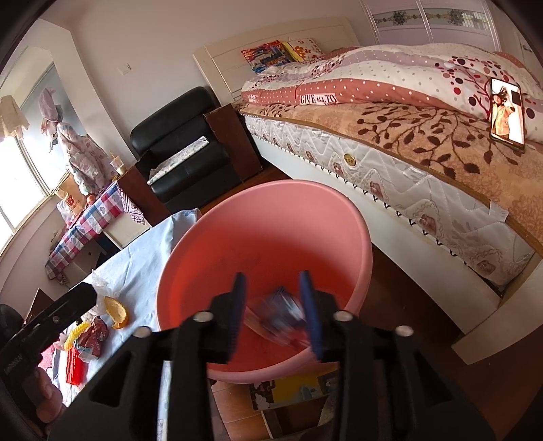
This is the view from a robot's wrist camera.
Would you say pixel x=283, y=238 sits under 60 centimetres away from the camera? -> Yes.
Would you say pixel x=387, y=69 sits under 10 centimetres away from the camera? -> No.
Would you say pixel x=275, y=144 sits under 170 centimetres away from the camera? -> Yes.
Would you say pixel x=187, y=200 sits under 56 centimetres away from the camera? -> No.
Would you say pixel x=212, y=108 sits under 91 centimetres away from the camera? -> No.
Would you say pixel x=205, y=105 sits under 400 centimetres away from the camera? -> Yes.
